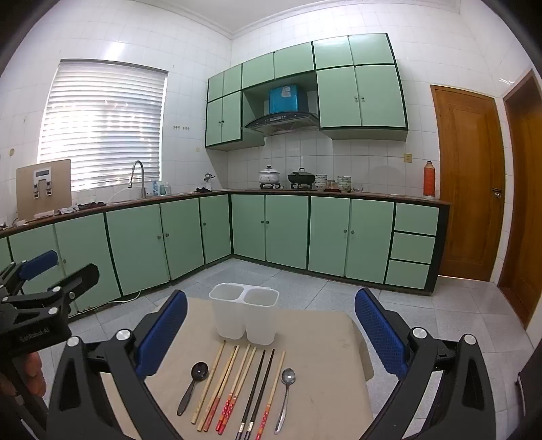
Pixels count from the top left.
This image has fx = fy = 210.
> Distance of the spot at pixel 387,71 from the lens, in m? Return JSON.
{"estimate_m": 1.187}
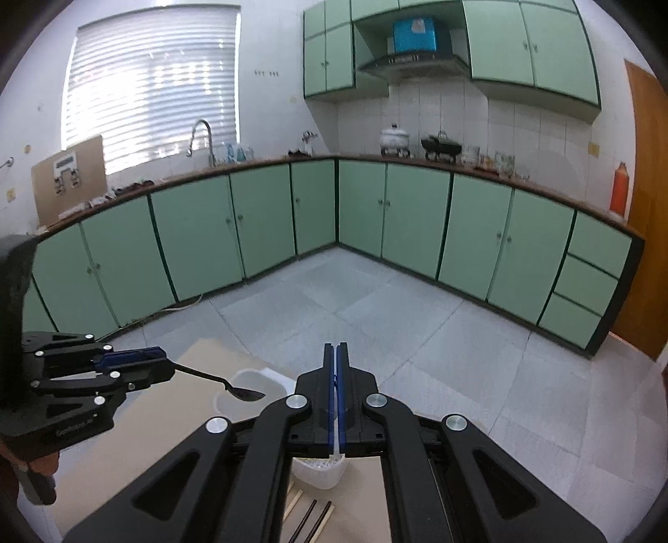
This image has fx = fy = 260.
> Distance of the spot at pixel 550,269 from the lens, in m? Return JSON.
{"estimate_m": 0.992}
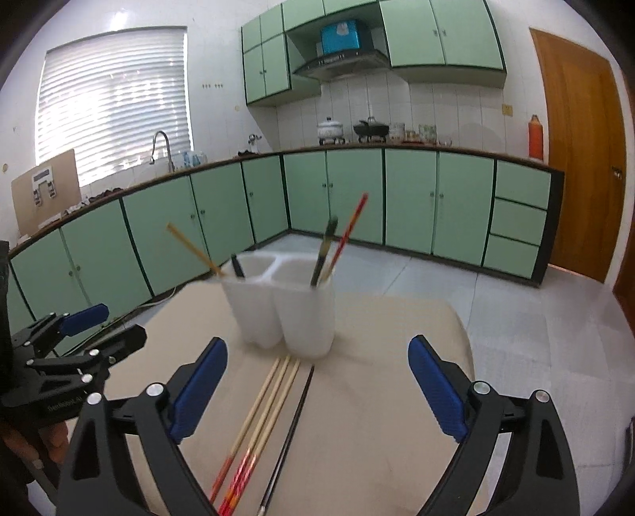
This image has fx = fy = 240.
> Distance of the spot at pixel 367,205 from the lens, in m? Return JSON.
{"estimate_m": 1.713}
